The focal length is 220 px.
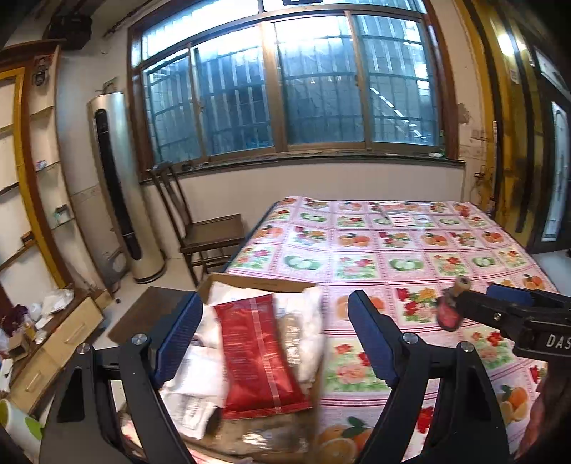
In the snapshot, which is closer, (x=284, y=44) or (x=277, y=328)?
(x=277, y=328)

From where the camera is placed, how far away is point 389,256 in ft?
1.554

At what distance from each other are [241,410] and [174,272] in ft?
6.545

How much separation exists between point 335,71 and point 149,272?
2.344 meters

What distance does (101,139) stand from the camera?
1222 mm

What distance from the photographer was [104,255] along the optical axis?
1642 millimetres

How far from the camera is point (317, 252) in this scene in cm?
53.2

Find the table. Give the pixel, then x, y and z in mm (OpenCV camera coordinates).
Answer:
[410,250], at (344, 41, 479)

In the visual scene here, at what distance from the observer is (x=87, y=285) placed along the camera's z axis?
4.674 feet

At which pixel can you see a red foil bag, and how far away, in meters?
(257, 353), 0.211 meters

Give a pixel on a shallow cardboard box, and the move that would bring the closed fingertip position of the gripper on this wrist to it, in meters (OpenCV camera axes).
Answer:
(257, 282), offset (-0.031, 0.053, 0.260)

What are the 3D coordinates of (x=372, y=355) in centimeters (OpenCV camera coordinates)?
(4.3, 5.3, 7.9)

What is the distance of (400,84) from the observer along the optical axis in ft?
3.914

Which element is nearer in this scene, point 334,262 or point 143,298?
point 334,262

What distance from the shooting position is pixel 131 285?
5.844 feet

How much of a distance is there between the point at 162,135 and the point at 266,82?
1182mm

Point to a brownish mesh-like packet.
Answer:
(293, 339)

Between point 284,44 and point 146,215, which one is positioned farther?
point 146,215

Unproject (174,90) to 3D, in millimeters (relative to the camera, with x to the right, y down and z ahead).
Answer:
(-948, -1358, 1600)

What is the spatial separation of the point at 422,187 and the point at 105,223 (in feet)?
8.834

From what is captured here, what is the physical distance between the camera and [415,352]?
6.1 cm
